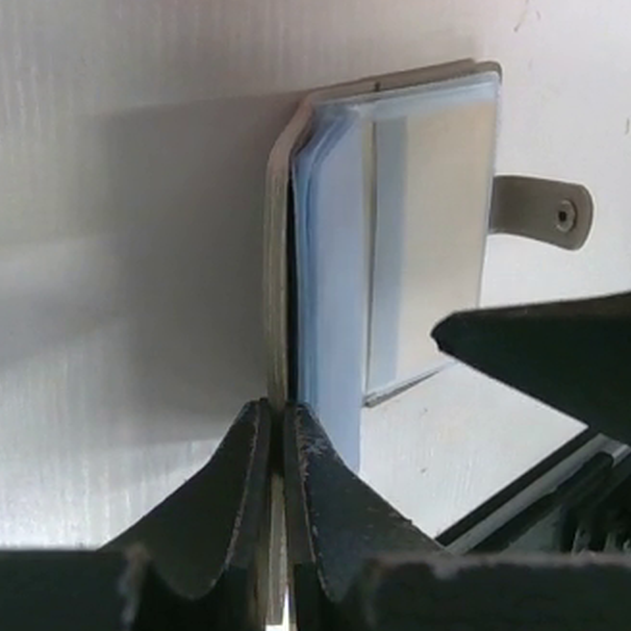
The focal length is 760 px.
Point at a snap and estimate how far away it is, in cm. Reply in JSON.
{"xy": [541, 210], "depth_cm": 24.9}
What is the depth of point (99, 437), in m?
0.175
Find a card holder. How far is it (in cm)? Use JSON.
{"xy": [406, 224], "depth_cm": 22.5}
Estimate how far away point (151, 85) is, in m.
0.156
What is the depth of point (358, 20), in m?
0.195
